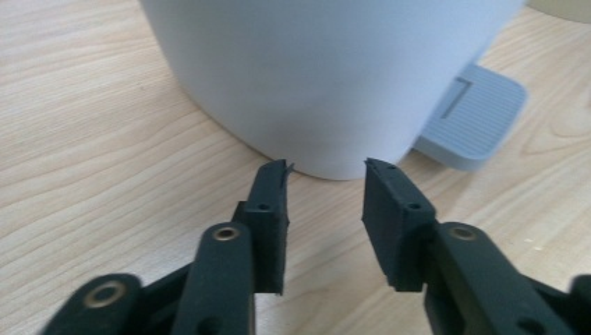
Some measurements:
Q1. I need to know: is point (x=160, y=265) nearer the camera than point (x=319, y=24) is? Answer yes or no.
A1. No

Q2. Find the pedal. Give the pixel, then the depth in centimeters.
A2. (x=474, y=116), 15.0cm

Q3. Could you work out the distance between point (x=292, y=189) and point (x=27, y=293), in centimeters?
A3. 12.5cm

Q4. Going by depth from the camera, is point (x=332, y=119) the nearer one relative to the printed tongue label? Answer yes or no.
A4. Printed tongue label not visible

